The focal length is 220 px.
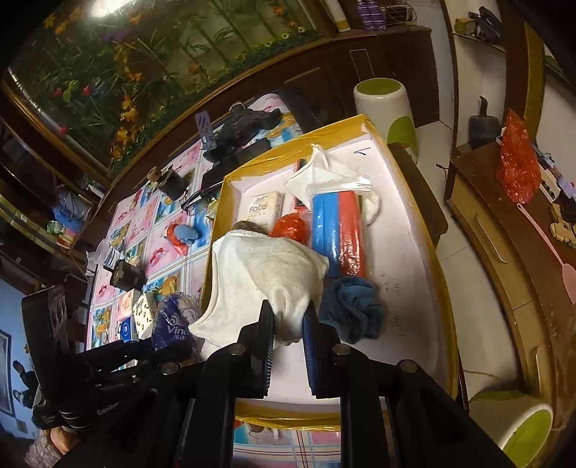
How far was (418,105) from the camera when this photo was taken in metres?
1.04

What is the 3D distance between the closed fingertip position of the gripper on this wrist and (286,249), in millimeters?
40

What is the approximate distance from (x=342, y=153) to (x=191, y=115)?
119.9 cm

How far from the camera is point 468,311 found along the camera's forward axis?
659 millimetres

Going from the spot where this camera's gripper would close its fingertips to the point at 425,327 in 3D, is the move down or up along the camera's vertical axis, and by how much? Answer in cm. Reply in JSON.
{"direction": "down", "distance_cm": 3.0}

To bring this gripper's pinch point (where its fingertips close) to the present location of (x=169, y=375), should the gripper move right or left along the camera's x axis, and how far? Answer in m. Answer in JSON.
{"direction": "left", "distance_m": 0.041}

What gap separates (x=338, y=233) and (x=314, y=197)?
47 millimetres

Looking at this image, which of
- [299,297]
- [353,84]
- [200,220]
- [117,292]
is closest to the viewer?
[299,297]

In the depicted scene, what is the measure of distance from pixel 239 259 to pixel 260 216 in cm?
13.3

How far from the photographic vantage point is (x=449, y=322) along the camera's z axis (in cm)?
11.6

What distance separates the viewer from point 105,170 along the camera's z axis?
47.32 inches

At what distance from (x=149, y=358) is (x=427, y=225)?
0.60m

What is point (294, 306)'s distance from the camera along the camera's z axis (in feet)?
0.37

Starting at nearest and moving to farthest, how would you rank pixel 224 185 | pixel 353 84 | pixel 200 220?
pixel 224 185, pixel 200 220, pixel 353 84

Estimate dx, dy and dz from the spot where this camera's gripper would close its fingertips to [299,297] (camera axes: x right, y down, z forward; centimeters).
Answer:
(0.7, -1.0, -1.3)

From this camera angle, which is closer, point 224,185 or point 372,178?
point 372,178

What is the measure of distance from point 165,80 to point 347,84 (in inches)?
43.86

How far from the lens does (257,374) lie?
0.227 feet

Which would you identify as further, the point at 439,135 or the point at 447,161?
the point at 439,135

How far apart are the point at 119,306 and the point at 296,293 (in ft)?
1.47

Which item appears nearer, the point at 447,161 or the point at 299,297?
the point at 299,297

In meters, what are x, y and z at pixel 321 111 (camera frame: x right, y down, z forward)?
(0.079, -0.292, 0.400)

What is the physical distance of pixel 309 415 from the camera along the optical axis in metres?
0.15

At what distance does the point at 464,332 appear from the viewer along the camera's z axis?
25.12 inches

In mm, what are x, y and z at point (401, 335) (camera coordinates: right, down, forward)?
(100, 74, 159)

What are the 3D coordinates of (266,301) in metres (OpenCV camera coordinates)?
(-0.010, 0.029, 0.119)

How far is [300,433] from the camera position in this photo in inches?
6.40
